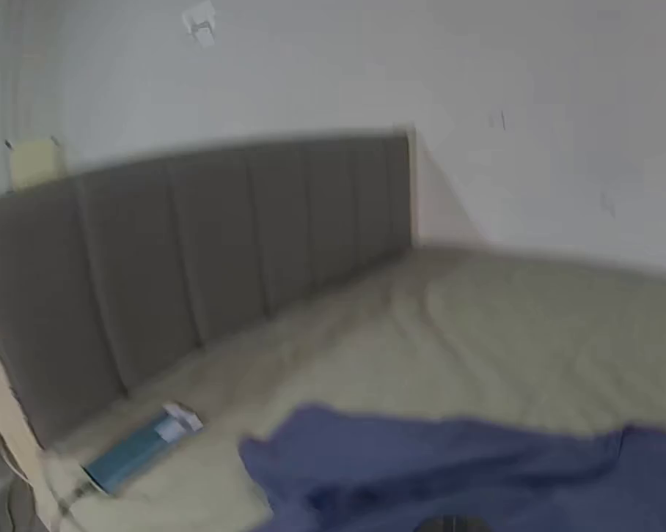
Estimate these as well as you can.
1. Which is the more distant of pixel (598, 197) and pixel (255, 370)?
pixel (598, 197)
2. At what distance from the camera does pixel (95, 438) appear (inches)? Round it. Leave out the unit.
20
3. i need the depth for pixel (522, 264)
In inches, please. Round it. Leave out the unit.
40
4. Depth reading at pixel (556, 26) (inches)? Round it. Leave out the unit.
37
